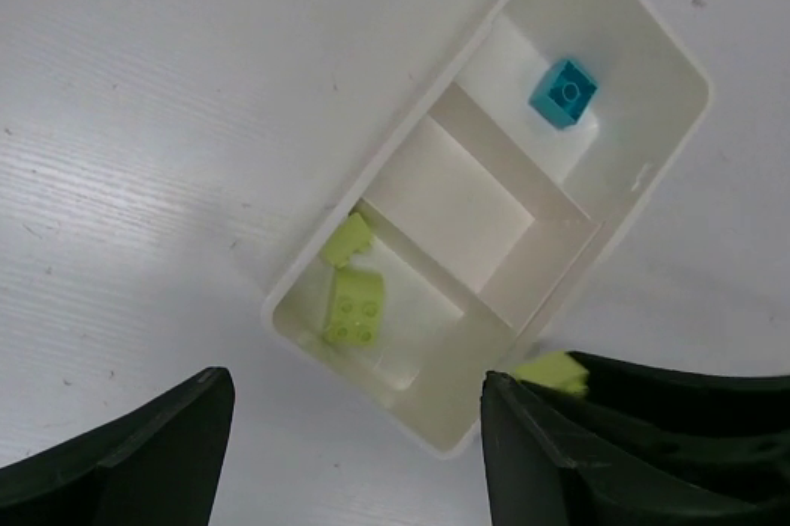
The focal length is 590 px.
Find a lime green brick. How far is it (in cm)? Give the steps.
Position in the image: (356, 308)
Edge pixels: (349, 344), (362, 271)
Size in pixels = sqrt((362 - 349)^2 + (344 - 271)^2) = 74 px
Physical size: about 4.7 cm
Distance = focal length * physical size / size in pixels = 590 * 4.7 / 74 = 37.5 cm
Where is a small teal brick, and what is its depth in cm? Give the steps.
Position in the image: (563, 94)
Edge pixels: (546, 117), (584, 69)
Size in pixels = sqrt((584 - 546)^2 + (117 - 69)^2) = 61 px
Physical size: about 4.0 cm
Distance = focal length * physical size / size in pixels = 590 * 4.0 / 61 = 38.7 cm
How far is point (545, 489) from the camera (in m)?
0.085
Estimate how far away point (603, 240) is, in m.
0.349
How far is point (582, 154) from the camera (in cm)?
43.3
